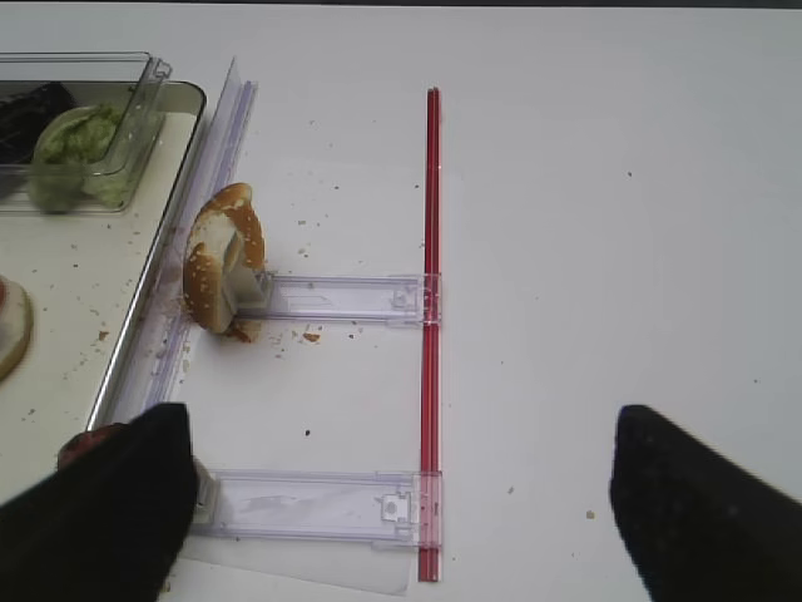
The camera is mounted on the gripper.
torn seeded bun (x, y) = (222, 276)
